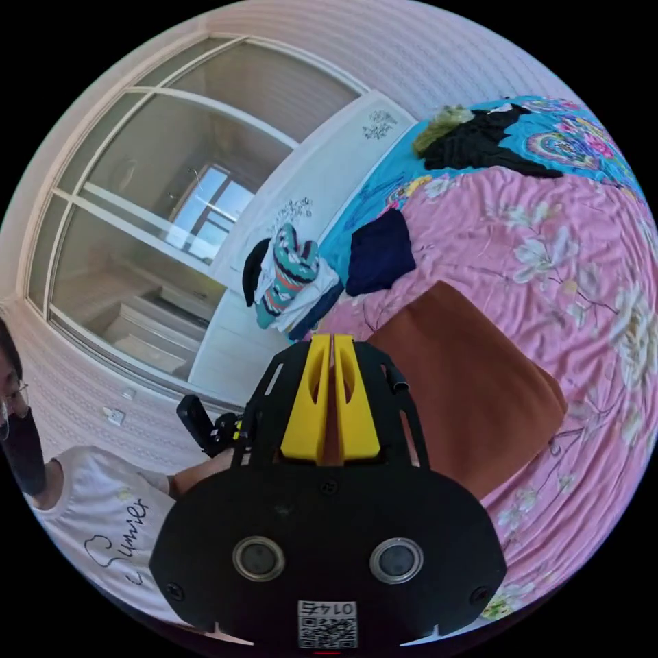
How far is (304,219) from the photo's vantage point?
1034mm

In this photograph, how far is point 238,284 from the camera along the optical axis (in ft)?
3.576

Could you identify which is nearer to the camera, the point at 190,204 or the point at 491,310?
the point at 491,310

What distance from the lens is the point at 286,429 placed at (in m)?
0.065

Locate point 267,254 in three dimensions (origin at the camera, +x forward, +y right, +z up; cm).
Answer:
(60.5, -22.0, 28.0)

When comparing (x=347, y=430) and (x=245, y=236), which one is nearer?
(x=347, y=430)

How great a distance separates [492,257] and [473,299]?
0.340 feet

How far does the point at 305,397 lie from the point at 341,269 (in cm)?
77.3

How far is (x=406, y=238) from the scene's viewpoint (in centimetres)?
48.8

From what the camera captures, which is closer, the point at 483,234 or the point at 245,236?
the point at 483,234

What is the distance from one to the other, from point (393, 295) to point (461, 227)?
0.259 m

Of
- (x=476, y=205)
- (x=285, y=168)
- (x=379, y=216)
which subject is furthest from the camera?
(x=285, y=168)

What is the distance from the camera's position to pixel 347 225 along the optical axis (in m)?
0.962

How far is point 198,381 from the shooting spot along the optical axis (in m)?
1.337

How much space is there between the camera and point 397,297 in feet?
1.541

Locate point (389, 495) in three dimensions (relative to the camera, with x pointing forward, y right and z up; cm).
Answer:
(4.0, 1.6, -4.4)

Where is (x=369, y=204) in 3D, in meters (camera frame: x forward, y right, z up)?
(0.878, 0.209, 0.707)

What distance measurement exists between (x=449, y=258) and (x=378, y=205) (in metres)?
0.634

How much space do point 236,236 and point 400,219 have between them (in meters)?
0.918

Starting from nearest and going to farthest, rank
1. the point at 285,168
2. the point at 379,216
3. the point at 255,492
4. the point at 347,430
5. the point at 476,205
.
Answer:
the point at 255,492 → the point at 347,430 → the point at 476,205 → the point at 379,216 → the point at 285,168

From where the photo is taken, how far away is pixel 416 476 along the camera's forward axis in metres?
0.044

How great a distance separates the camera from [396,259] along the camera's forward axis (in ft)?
1.645

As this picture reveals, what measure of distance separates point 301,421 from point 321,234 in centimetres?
123.4
